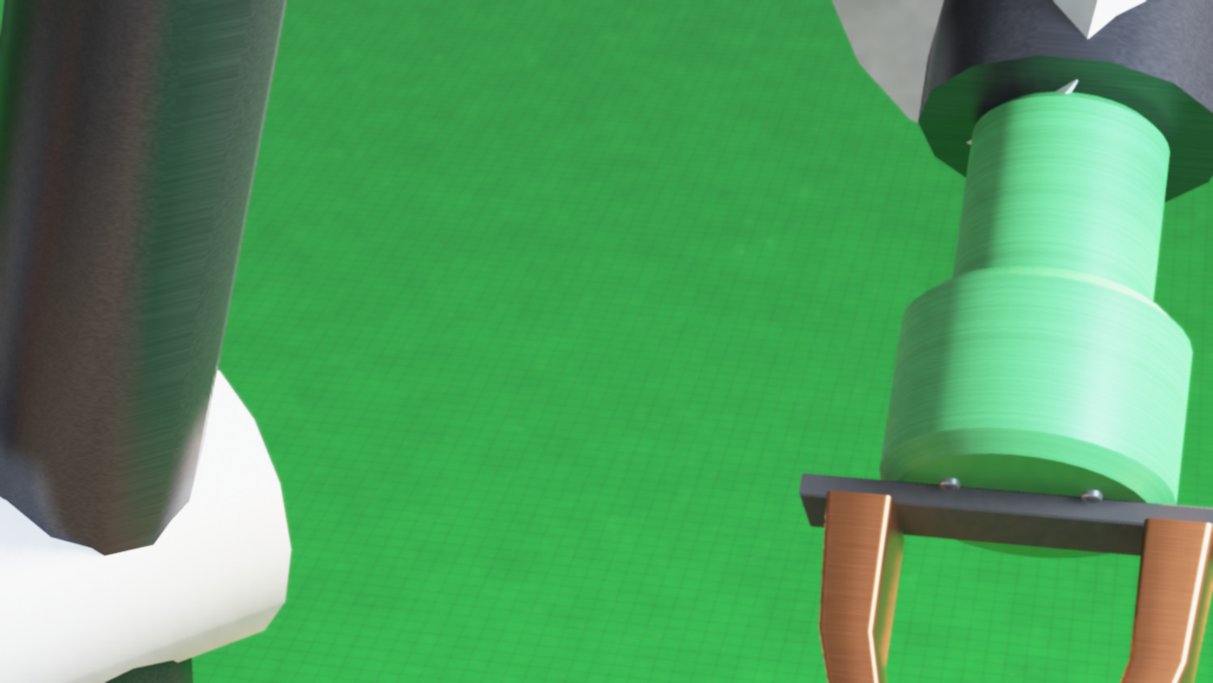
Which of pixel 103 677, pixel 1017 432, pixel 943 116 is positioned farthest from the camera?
pixel 103 677

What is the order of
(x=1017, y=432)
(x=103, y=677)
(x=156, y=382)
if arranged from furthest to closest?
(x=103, y=677), (x=156, y=382), (x=1017, y=432)

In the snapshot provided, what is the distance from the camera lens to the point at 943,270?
3155mm

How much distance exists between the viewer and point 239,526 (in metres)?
0.998

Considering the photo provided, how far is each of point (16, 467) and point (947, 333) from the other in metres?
0.343

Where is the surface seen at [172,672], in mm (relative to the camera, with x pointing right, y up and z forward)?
(-145, -111, 1019)

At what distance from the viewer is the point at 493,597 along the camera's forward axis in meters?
2.551

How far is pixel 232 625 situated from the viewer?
1.017 m

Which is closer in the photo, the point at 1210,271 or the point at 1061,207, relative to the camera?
the point at 1061,207

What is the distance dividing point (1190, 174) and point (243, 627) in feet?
1.272

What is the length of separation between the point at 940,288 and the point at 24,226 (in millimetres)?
292

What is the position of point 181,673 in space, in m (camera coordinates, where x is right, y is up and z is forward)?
(-0.143, -0.112, 1.028)

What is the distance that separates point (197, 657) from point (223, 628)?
4.818 feet

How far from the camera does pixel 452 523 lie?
8.738 ft

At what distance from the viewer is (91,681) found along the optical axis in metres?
0.991

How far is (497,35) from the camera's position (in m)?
3.777

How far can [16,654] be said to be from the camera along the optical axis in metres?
0.956

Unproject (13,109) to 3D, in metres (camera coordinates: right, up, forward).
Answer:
(-0.169, 0.066, 0.868)

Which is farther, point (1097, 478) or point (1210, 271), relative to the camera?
point (1210, 271)

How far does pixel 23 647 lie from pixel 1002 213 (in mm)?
370

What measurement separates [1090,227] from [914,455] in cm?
7.3

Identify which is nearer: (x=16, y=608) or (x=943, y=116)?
(x=943, y=116)

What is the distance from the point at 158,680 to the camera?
101.4 cm
